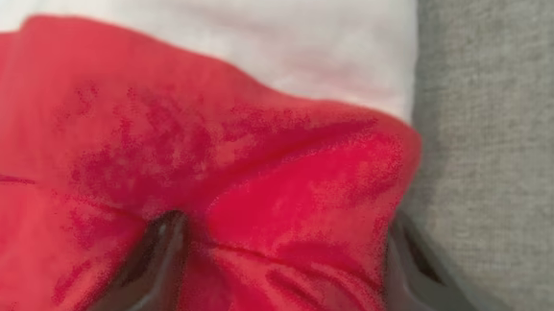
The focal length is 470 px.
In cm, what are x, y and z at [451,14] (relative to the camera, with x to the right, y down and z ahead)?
(3.4, -2.7, 9.3)

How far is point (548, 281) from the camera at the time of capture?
0.076m

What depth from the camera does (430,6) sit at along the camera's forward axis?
0.096 metres

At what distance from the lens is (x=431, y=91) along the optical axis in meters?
0.093

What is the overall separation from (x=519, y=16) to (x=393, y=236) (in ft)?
0.149

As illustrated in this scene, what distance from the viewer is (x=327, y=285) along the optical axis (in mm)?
86

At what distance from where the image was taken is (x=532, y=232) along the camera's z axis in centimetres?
7.9

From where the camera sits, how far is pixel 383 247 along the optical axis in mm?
90

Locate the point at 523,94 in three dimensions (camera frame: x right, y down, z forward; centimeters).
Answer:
(4.3, -1.0, 8.4)

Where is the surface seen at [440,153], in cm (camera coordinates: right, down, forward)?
(3.0, 0.0, 8.9)

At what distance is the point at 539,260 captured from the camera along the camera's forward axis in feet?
0.255

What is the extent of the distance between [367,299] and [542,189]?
3.6 centimetres

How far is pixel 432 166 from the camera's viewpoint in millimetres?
90

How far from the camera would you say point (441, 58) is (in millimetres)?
93

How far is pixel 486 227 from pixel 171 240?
2.30 inches
